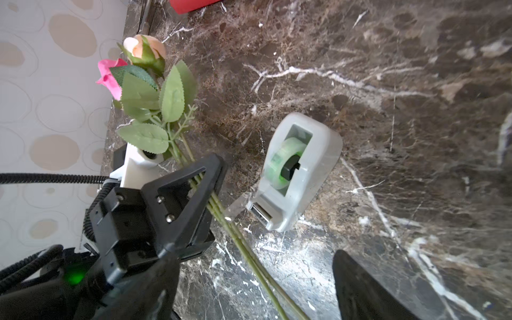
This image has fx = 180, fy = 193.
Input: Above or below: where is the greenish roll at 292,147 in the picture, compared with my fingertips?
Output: above
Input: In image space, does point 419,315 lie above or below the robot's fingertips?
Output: below
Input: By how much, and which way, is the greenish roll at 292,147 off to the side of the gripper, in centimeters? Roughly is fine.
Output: right 3 centimeters
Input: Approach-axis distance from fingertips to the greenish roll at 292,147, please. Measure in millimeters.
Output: around 87 millimeters
